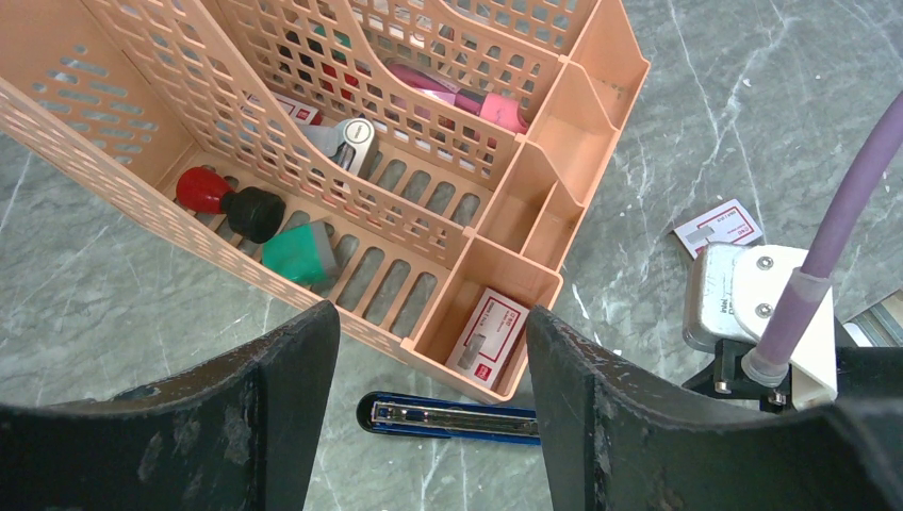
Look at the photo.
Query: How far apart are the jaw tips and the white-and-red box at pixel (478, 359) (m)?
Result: 0.195 metres, roughly.
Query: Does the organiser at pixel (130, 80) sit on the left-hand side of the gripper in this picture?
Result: Yes.
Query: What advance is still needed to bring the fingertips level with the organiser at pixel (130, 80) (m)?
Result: 0.205 metres in the pointing direction.
